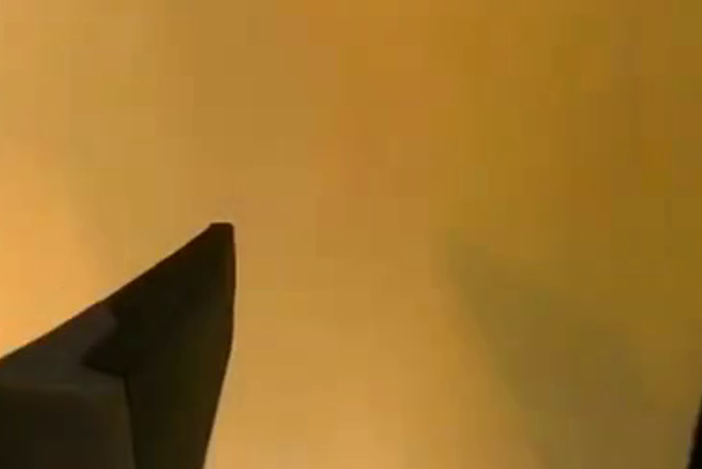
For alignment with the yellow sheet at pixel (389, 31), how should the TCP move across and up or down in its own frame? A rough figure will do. right by 0.01 meters / up by 0.03 meters
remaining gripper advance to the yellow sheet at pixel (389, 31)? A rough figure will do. 0.03 meters
